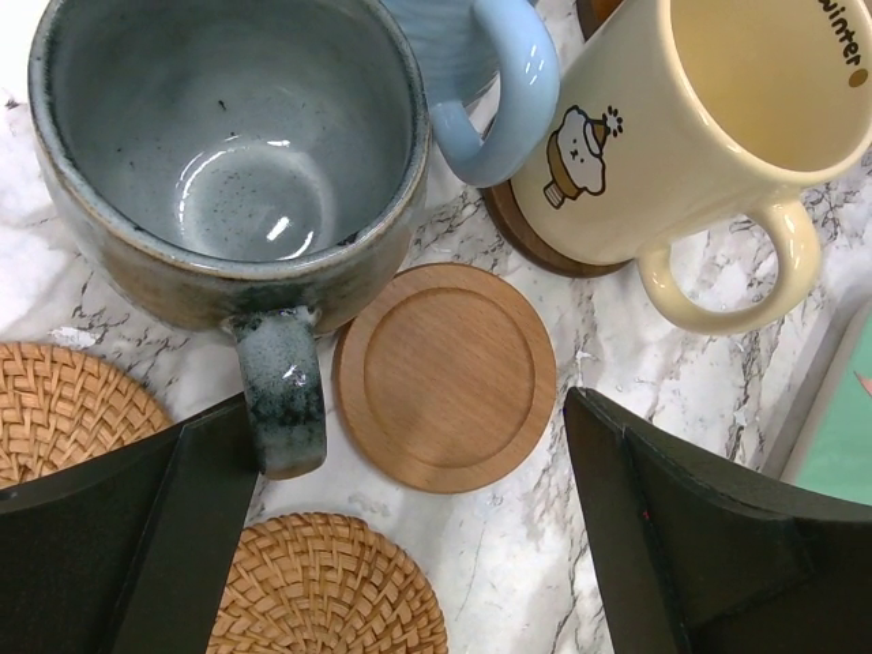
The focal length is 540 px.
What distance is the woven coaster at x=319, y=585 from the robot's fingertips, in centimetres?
approx. 8.7cm
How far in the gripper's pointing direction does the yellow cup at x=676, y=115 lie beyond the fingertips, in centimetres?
approx. 5.2cm
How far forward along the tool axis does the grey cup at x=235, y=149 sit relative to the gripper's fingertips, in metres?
approx. 0.087m
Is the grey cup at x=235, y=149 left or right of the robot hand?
left
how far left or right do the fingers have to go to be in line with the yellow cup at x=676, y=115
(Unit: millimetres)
right 70mm
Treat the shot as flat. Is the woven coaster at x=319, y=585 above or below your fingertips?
below
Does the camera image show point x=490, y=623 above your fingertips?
no
